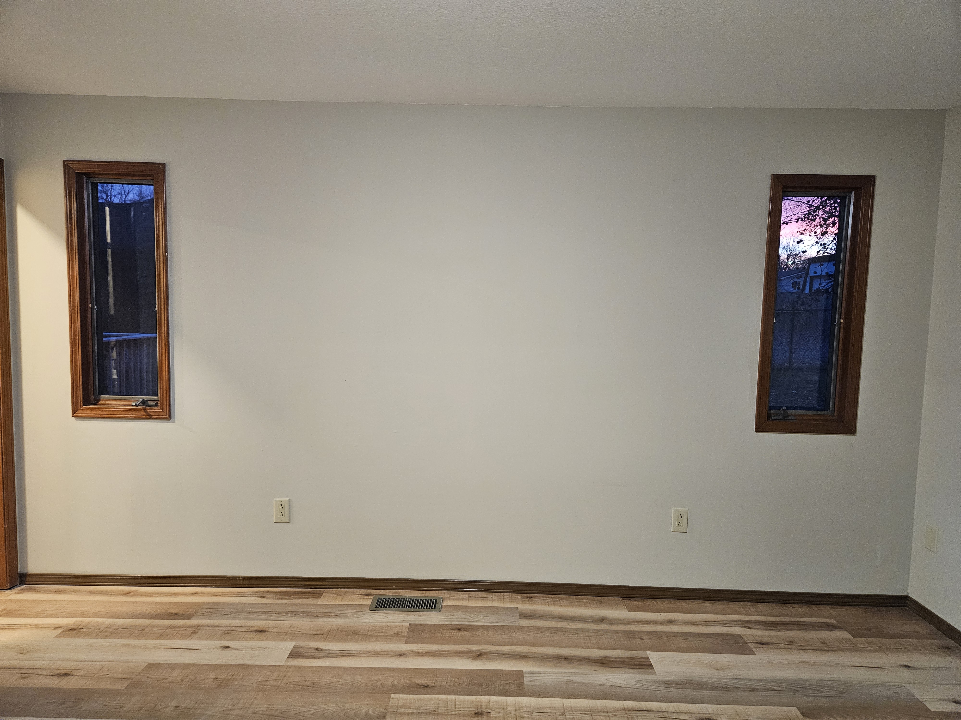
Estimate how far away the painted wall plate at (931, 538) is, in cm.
303.7
